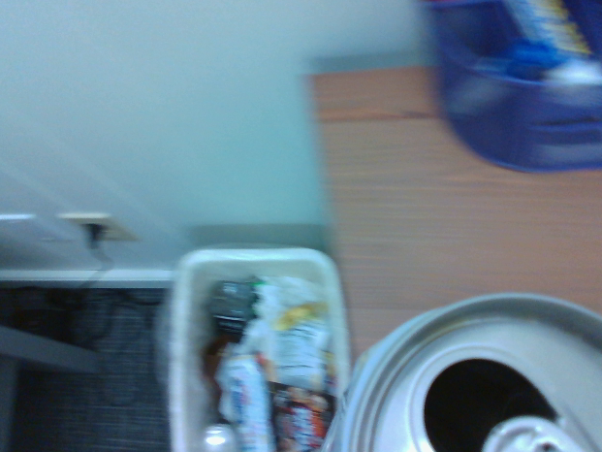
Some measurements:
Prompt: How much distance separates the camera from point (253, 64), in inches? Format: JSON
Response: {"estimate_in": 22.6}

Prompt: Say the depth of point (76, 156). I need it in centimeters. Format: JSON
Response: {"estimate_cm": 77.6}

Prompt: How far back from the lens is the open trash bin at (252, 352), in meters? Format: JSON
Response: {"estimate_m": 0.946}

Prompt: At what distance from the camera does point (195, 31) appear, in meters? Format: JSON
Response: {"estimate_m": 0.532}

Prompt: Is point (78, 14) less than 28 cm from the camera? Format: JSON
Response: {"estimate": false}

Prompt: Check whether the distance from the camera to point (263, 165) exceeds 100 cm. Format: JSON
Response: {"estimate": false}

